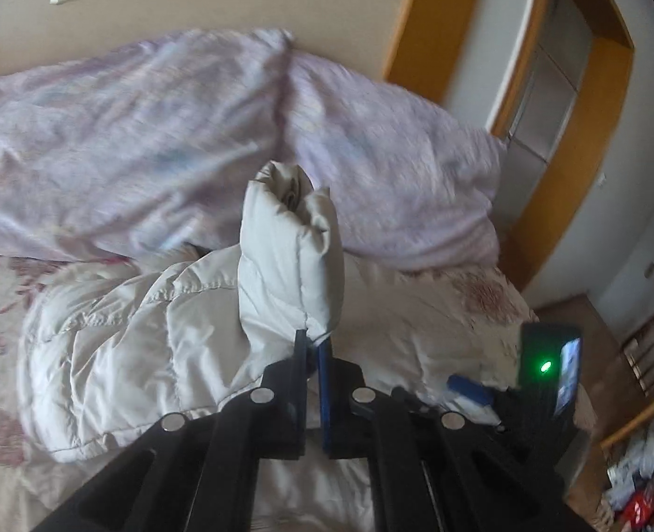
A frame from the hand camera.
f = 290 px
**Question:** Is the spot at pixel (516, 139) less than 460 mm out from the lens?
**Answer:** No

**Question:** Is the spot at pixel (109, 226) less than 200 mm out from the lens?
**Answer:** No

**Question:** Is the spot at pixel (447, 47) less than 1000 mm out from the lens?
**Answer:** Yes

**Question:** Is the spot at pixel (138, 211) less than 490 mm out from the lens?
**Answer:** Yes

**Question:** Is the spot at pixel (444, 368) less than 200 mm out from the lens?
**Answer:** No

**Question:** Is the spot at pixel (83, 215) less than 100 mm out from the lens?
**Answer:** No

